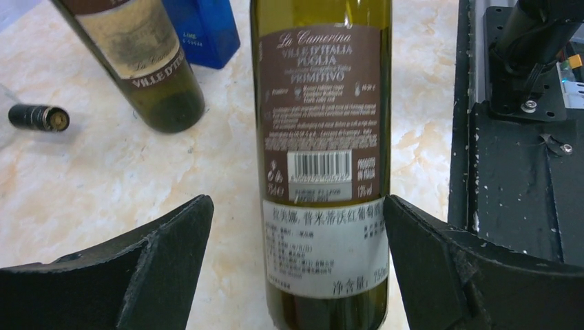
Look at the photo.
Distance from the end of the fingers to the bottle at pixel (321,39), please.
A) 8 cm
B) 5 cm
A
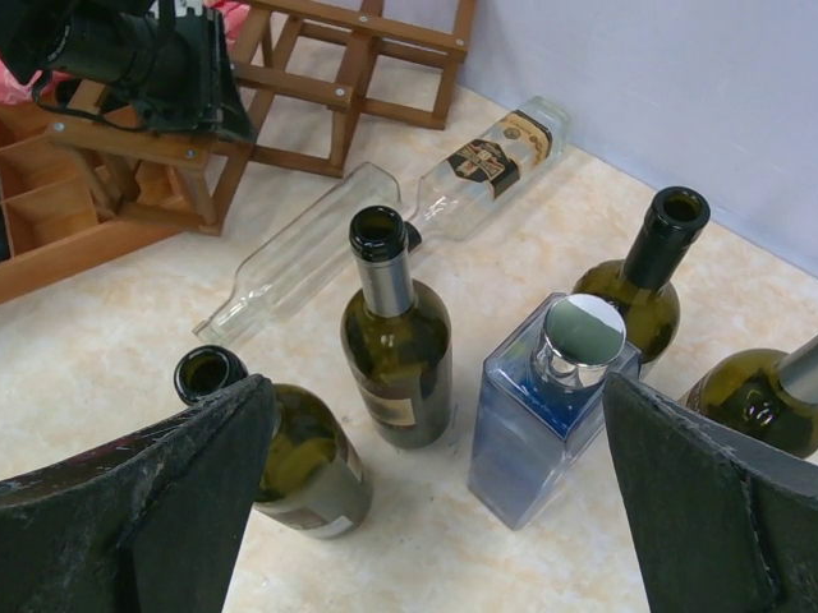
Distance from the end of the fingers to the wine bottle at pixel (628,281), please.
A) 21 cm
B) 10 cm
A
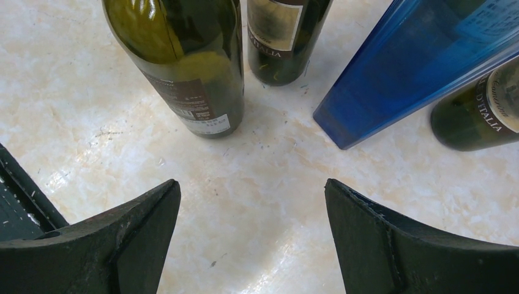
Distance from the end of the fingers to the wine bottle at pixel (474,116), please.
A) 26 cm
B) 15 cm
A
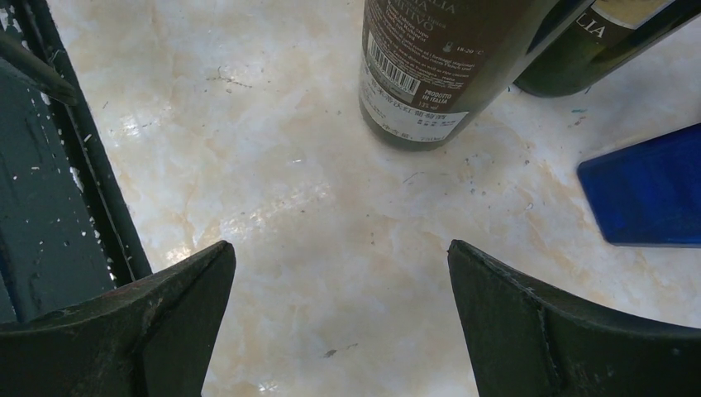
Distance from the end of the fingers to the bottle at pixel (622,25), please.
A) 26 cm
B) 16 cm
B
